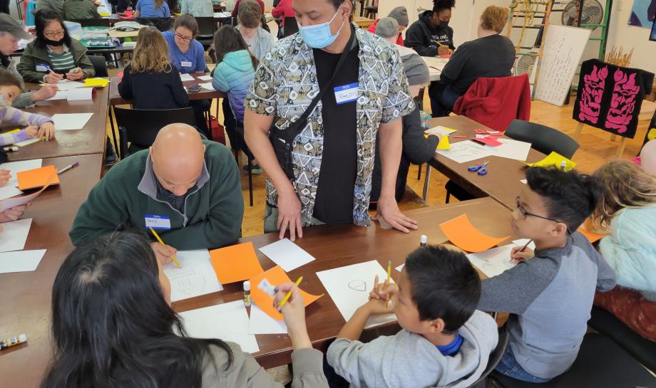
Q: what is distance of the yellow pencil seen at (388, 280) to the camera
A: roughly 1.46 m
